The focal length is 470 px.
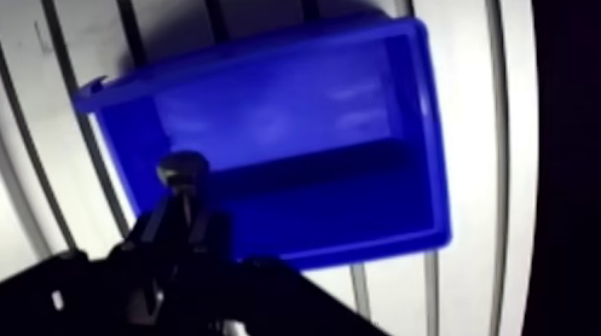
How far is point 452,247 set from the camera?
0.950ft

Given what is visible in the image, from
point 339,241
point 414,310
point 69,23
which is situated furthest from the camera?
point 414,310

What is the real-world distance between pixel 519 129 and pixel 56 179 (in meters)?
0.299

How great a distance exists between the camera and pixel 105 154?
273 mm

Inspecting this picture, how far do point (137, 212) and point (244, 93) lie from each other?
0.296 feet

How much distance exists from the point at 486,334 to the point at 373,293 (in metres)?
0.106

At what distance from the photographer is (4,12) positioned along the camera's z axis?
9.29 inches

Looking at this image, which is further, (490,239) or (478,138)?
(490,239)

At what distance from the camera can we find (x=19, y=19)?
0.239m

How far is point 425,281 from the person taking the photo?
0.301m

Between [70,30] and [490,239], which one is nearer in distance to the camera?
[70,30]

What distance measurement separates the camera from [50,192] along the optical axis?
294mm

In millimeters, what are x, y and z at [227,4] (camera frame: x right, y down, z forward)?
(-38, -87, 234)

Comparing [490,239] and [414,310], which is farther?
[414,310]

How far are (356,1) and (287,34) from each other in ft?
0.176

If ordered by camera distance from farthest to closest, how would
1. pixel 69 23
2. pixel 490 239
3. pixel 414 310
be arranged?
pixel 414 310 → pixel 490 239 → pixel 69 23

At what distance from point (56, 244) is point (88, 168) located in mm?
78

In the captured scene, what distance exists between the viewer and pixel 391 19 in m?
0.170

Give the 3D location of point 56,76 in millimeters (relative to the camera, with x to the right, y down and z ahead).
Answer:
(-150, -57, 254)

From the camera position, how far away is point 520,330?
1.055 ft

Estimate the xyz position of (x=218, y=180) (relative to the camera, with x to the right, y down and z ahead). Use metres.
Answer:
(-0.049, 0.008, 0.275)

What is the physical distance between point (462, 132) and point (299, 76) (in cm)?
10.0

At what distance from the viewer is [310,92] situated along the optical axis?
9.85 inches
